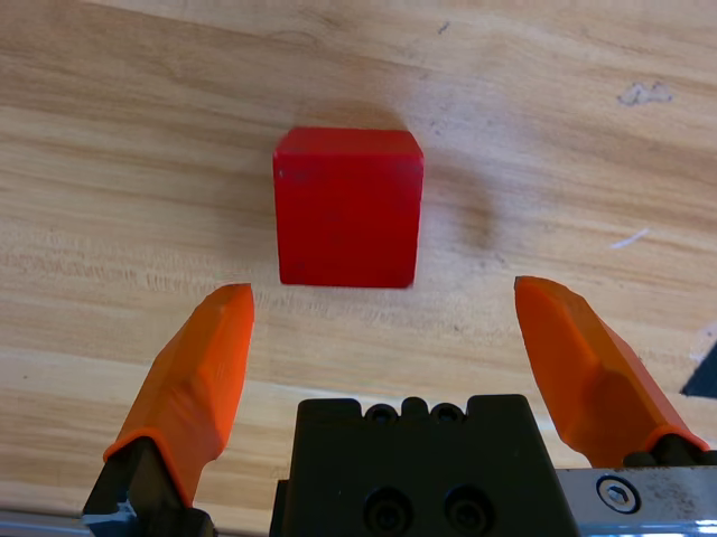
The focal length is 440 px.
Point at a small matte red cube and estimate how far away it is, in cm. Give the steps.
Pixel: (347, 184)
Opposite edges: (276, 205), (420, 210)
Size in the image = sqrt((420 - 276)^2 + (210 - 205)^2) = 144 px
True size: about 3.9 cm
Depth = focal length * true size / size in the image = 440 * 3.9 / 144 = 11.9 cm
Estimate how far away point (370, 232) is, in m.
0.124
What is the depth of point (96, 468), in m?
0.226
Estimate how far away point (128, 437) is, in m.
0.081
